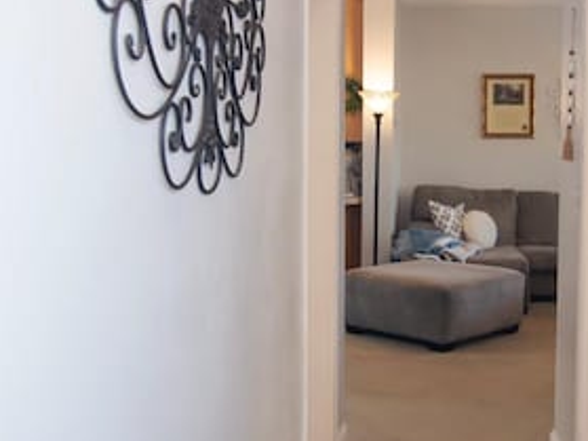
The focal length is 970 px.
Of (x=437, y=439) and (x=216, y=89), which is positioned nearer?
(x=216, y=89)

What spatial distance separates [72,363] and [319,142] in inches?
104

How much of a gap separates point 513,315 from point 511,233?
5.63 ft

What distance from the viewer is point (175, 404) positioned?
1640 millimetres

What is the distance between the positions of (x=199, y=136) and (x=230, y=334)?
493 mm

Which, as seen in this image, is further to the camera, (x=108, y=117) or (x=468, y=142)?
(x=468, y=142)

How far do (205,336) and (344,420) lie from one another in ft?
8.95

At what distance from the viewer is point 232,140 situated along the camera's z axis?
197 cm

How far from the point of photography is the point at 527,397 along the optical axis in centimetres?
513

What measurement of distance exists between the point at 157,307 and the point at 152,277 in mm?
52

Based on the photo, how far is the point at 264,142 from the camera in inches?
92.1

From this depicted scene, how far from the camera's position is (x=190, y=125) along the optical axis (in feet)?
5.49

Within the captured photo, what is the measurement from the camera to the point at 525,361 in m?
5.96

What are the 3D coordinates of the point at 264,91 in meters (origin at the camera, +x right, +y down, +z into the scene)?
(-0.07, -0.30, 2.32)

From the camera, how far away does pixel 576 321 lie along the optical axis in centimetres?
348

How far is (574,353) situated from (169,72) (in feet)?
8.15

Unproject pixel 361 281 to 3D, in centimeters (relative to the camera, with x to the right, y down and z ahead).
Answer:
(46, 41, 658)

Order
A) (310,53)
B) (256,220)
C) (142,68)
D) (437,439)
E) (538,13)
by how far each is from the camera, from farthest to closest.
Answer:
(538,13) → (437,439) → (310,53) → (256,220) → (142,68)

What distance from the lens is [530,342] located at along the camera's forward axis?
6.54 meters

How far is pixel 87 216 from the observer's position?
1250 millimetres

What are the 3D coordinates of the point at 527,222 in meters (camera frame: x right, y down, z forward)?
(2.06, 0.02, 8.42)

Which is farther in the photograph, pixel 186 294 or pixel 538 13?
pixel 538 13

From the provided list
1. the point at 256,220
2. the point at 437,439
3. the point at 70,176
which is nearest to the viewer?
the point at 70,176
